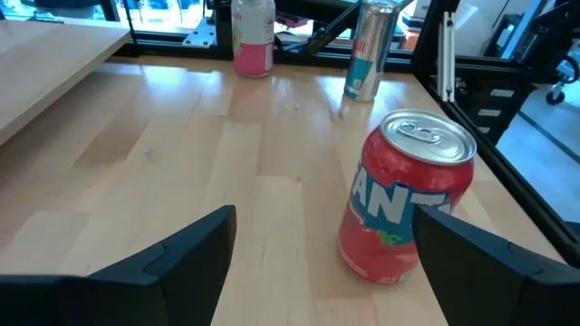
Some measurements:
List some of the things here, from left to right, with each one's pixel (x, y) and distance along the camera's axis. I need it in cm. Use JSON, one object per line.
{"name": "wooden board", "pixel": [40, 62], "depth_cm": 36.3}
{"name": "wooden board", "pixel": [137, 152], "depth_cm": 32.0}
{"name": "silver blue can", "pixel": [377, 20], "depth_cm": 38.7}
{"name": "red soda can", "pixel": [413, 157], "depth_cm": 15.5}

